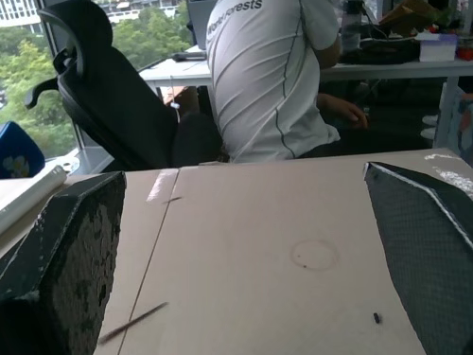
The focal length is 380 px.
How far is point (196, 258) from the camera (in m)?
0.39
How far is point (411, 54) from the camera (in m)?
1.08
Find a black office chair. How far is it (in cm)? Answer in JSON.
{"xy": [113, 100], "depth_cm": 91.4}
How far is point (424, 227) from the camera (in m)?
0.07
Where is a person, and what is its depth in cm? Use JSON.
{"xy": [274, 47], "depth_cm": 91.0}
